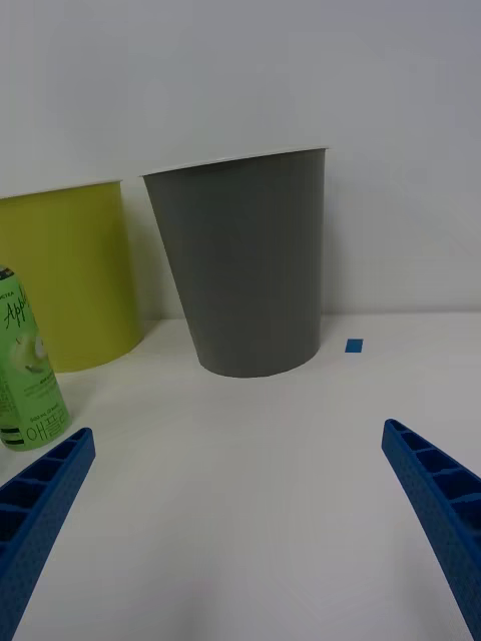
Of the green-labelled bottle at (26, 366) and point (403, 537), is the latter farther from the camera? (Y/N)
N.

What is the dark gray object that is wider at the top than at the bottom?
It is a gray bin.

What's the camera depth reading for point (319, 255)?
43.1 centimeters.

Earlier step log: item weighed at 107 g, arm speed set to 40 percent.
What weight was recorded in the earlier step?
The recorded weight was 107 g.

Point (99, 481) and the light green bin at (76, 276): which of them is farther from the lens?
The light green bin at (76, 276).

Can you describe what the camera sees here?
A yellow-green bin and a gray bin stand near a white wall, with a green drink container with an apple picture at the left edge. A small blue square lies to the right of the gray bin. Two blue gripper fingers show at the sides of the view.

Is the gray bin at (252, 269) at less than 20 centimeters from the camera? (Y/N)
N.

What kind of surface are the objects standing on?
A plain white surface

